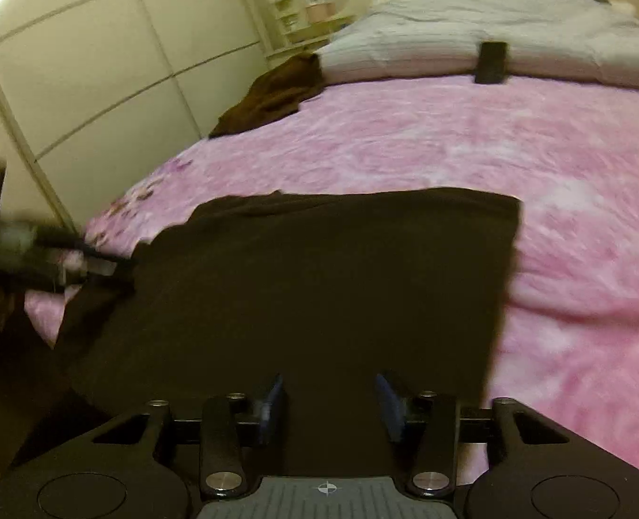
Question: From the camera, how far is point 113,313? Report lengths in centimetres.
Answer: 30.3 cm, roughly.

Question: I'm trying to tell which is farther from the camera, point 206,121 or point 115,96.
Answer: Looks like point 206,121.

Question: Tell me the distance from the viewpoint to point 399,333. Report lengths in centimetres.
Answer: Roughly 19.0 cm.

Question: How far are point 115,96 and point 289,26 from each other? Report lengths in centimetres.
Answer: Best guess: 110.6 cm.

Question: Estimate the distance between the camera and point 289,26. Report lengths in centimetres.
Answer: Estimated at 180.0 cm.

Question: Is point 141,375 further away from the camera than point 561,395?
Answer: Yes

